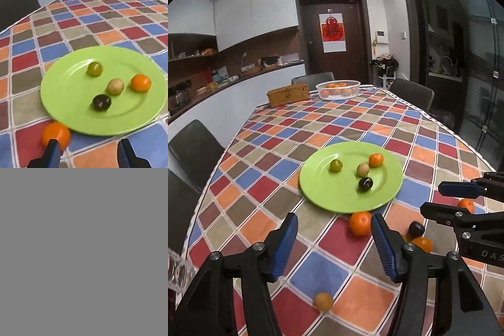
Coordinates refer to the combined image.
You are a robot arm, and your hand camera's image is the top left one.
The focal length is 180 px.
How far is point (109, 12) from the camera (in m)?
0.593
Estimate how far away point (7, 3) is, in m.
0.943
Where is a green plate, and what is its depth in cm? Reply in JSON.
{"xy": [69, 95], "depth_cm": 31.2}
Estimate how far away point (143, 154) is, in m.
0.231
